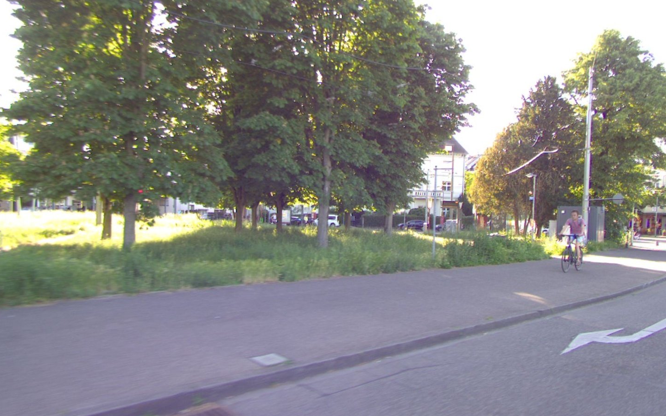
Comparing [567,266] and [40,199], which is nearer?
[40,199]

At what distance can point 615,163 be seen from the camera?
33.4 meters

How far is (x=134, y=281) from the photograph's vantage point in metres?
7.99

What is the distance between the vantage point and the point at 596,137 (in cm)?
3307

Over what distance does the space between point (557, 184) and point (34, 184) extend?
31475 millimetres

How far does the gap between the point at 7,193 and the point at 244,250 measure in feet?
24.1

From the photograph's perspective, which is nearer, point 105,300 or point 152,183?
point 105,300

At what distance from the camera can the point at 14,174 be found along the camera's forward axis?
12.8 metres

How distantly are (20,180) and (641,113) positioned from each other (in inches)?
1355

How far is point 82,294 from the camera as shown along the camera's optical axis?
7.20 meters

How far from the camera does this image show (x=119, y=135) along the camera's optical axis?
45.3ft

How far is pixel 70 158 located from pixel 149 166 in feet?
7.91

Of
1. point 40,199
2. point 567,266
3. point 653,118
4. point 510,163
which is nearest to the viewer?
point 40,199

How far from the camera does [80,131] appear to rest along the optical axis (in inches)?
508

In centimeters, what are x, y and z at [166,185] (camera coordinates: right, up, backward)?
(-520, 66, -1416)

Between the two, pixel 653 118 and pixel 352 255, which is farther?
pixel 653 118

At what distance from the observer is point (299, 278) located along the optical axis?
10.1 metres

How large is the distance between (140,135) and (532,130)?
2954cm

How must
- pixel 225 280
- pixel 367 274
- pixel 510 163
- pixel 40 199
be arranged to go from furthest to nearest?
1. pixel 510 163
2. pixel 40 199
3. pixel 367 274
4. pixel 225 280

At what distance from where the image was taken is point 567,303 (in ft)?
29.3

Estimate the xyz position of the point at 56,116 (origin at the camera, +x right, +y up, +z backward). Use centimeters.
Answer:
(-896, 286, -1464)

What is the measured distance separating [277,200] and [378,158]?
13195 mm

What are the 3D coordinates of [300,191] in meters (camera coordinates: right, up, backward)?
(-2.30, 1.11, -32.16)
